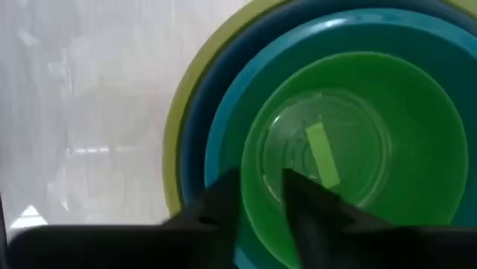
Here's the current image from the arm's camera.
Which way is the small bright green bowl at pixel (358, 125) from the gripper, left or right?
Right.
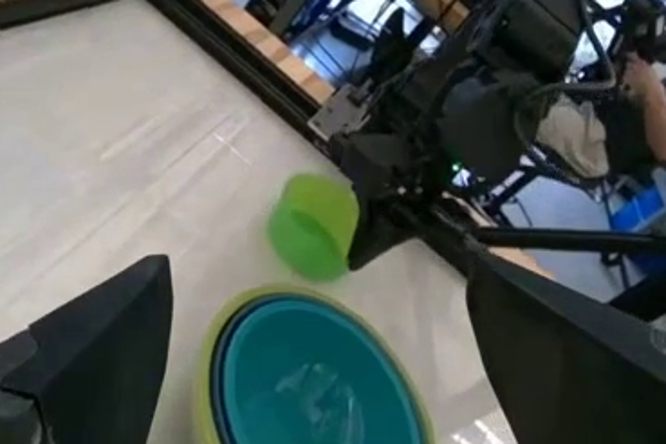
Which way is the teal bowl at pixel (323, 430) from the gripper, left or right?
Right.
